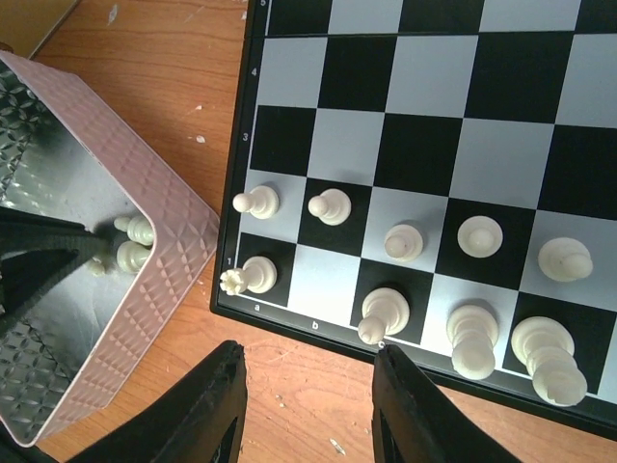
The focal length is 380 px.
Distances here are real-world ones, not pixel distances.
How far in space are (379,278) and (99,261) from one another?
18.9 centimetres

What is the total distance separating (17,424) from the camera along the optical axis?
22.3 cm

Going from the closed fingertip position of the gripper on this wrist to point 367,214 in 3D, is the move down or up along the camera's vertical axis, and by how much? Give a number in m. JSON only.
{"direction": "up", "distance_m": 0.039}

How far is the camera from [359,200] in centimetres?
16.6

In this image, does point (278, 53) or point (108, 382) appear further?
point (108, 382)

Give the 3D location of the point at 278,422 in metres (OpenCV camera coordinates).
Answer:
(-0.017, 0.106, 0.207)

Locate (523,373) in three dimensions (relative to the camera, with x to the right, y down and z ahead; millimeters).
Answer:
(83, 55, 144)

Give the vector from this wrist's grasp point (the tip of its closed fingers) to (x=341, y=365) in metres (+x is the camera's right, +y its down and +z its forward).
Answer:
(0.016, 0.036, 0.095)

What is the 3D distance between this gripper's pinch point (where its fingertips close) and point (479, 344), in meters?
0.066

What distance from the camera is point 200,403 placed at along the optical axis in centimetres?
6.1

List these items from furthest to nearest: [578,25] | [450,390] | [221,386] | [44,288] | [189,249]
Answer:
[44,288] → [189,249] → [450,390] → [578,25] → [221,386]

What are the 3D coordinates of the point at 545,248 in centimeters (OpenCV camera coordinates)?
(8.7, 0.7, 13.8)

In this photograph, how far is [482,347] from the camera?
12.8 centimetres

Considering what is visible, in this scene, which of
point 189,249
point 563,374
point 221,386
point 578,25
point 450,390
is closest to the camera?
point 221,386

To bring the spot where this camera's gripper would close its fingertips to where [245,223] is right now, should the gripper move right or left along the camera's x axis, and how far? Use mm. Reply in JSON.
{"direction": "left", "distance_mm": 33}

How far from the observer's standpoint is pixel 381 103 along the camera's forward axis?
0.161 m

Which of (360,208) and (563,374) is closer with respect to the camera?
(563,374)

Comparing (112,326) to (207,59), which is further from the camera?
(207,59)

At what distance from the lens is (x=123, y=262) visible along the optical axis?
214 millimetres

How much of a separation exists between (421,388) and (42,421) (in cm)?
26.3

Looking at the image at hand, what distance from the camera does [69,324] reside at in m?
0.264

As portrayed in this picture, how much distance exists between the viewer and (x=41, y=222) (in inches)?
8.65

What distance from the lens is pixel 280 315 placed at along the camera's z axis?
0.184 m

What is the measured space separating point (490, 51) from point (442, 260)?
0.272 ft

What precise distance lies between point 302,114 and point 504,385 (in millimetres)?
143

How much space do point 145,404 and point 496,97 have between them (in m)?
0.263

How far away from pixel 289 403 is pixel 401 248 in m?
0.114
